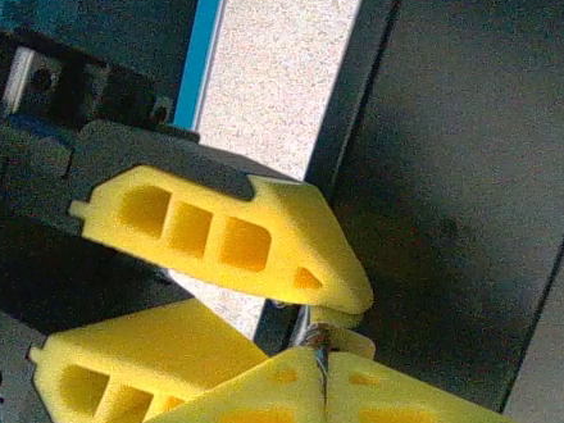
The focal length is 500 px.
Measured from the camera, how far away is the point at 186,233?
0.113m

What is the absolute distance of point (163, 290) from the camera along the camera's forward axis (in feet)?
0.539

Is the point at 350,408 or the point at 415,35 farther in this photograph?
the point at 415,35

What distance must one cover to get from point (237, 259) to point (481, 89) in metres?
0.067

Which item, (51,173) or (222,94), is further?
(222,94)

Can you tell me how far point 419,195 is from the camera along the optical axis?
120mm

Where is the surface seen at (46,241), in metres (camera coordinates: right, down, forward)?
(-0.060, 0.008, 0.133)

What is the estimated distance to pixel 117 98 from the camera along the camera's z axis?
0.472ft

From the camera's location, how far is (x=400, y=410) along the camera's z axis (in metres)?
0.070

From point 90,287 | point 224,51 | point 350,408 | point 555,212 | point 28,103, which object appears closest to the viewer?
point 350,408

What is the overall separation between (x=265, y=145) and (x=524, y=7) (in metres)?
0.451

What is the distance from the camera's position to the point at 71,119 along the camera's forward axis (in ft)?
0.453

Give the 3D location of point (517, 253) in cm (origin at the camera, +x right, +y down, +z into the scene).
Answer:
(5.2, 0.9, 10.9)

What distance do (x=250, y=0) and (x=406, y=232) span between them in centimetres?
53.7

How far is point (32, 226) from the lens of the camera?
0.417 feet

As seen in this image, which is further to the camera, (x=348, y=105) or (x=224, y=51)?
(x=224, y=51)

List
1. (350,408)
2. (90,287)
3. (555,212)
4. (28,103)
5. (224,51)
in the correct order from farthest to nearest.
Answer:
(224,51) → (90,287) → (28,103) → (555,212) → (350,408)

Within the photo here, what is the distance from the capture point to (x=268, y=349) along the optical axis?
0.470 feet

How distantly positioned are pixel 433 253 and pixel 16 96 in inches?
4.21

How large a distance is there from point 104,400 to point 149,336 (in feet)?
0.062

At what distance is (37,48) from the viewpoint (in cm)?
12.4

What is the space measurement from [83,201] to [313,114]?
1.289ft

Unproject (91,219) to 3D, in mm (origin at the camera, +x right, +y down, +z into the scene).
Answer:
(-41, 2, 112)
